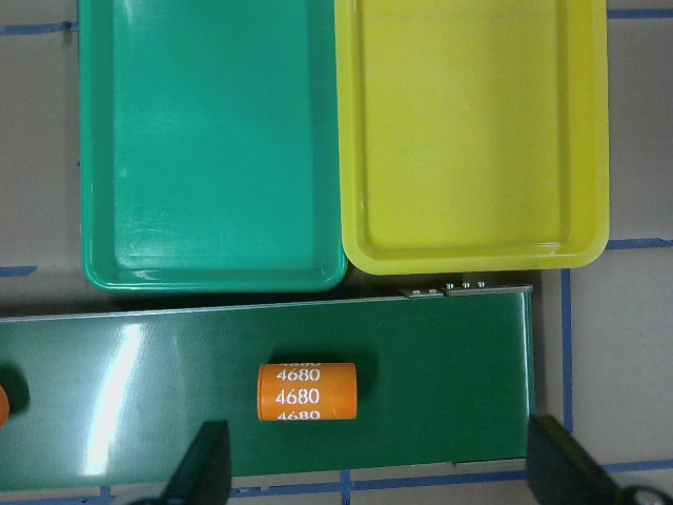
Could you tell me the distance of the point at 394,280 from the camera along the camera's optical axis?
0.50 meters

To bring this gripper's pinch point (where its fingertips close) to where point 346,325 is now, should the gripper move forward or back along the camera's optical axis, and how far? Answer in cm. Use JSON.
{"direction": "forward", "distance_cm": 27.3}

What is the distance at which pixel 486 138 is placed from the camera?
50.3 centimetres

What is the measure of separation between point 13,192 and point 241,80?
25.5 cm

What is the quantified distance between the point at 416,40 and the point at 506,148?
0.14m

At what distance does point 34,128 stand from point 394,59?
369 mm

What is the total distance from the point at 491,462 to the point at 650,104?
1.351ft

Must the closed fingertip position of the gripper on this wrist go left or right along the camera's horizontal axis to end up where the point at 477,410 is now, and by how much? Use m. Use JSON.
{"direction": "right", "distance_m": 0.112}

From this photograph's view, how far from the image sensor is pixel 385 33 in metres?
0.49

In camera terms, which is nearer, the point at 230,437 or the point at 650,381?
the point at 230,437

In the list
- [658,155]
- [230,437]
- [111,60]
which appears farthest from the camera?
[658,155]

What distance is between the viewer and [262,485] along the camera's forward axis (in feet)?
1.66

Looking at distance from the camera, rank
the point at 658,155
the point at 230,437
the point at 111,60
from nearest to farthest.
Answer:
the point at 230,437
the point at 111,60
the point at 658,155

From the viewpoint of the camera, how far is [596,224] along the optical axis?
0.48 meters

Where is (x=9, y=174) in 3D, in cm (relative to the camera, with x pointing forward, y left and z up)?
(48.5, 33.3, 7.6)

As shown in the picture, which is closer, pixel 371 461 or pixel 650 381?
pixel 371 461

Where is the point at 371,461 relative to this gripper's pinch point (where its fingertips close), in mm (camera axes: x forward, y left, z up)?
(279, -16, -131)

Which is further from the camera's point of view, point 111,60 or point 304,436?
point 111,60

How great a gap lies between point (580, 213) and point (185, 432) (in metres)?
0.44

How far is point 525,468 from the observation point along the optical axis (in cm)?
51.4

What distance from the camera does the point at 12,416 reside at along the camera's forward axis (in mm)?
423

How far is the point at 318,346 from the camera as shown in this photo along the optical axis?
17.06 inches

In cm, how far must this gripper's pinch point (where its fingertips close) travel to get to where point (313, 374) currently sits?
26.3

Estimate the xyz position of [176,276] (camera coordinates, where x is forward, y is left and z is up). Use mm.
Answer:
(483, 166, -27)

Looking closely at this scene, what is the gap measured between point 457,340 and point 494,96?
254 millimetres

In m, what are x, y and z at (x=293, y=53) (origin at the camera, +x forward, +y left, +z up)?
(0.489, 0.049, 0.198)

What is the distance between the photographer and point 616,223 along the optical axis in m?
0.51
